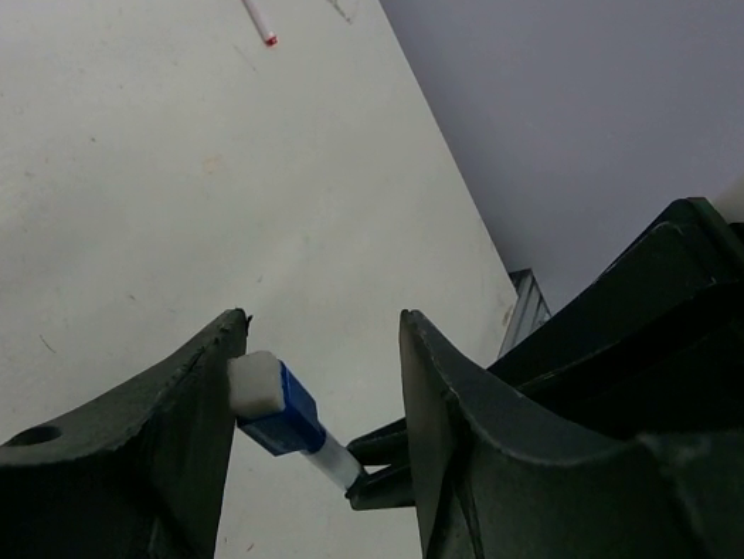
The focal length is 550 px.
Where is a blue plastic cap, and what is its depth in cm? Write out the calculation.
Pixel: (292, 430)
Edges: (268, 449), (308, 394)
Span in the image = sqrt((308 - 268)**2 + (449 - 394)**2) = 68 px
Real span ~ 1.5 cm
Depth = focal length * real span / span in the image = 550 * 1.5 / 68 = 12.1 cm
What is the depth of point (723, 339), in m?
0.13
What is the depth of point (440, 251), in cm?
61.2
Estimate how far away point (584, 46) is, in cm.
61.0
